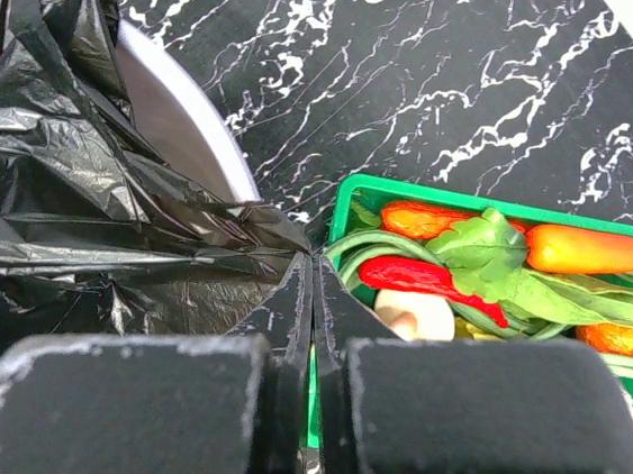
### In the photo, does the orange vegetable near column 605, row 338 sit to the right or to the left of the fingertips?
right

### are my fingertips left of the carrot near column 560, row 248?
yep

